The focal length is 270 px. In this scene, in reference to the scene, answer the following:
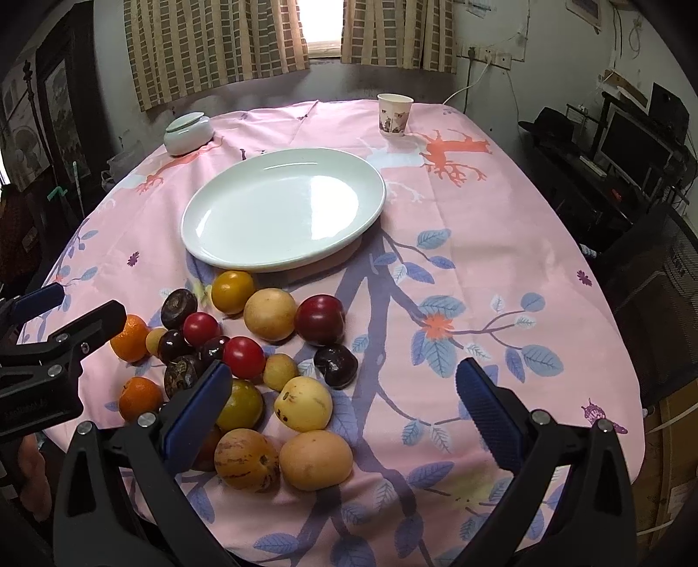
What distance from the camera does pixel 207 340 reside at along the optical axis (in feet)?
0.66

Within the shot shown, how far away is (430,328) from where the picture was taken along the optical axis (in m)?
0.22

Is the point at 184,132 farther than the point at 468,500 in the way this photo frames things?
Yes

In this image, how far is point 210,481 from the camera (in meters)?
0.13

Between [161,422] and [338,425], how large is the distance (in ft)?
0.45

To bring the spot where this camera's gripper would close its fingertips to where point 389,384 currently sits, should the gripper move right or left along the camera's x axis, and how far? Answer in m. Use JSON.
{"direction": "right", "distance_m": 0.032}

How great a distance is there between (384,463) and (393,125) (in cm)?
54.3

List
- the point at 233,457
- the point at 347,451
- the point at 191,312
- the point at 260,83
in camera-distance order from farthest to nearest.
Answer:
the point at 260,83 > the point at 191,312 > the point at 347,451 > the point at 233,457

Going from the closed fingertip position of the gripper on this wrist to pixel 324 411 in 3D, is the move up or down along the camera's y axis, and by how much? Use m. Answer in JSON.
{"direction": "down", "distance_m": 0.044}

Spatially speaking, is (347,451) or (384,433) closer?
(347,451)

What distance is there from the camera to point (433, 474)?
131mm

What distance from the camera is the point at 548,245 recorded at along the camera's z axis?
26.3 centimetres

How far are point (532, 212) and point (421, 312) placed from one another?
25.1cm

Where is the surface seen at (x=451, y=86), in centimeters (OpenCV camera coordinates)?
(47.6, -89.6, 89.3)

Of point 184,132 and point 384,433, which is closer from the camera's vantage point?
point 384,433

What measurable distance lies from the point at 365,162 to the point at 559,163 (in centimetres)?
98.8

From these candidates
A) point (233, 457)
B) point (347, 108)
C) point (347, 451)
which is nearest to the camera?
point (233, 457)

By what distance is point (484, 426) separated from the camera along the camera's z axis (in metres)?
0.08

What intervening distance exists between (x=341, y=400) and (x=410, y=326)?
0.277ft

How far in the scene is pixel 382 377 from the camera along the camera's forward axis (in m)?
0.20

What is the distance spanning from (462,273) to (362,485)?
0.692 feet

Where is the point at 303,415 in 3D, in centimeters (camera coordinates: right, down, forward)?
(-2.6, 8.2, 15.3)

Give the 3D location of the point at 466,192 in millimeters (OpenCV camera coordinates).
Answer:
(172, -133, 338)

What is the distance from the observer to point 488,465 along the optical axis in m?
0.13

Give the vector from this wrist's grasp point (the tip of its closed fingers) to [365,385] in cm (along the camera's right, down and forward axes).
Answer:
(1.4, 3.9, 6.3)

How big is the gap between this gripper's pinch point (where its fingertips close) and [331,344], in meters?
0.07

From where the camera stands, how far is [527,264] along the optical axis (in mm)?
250
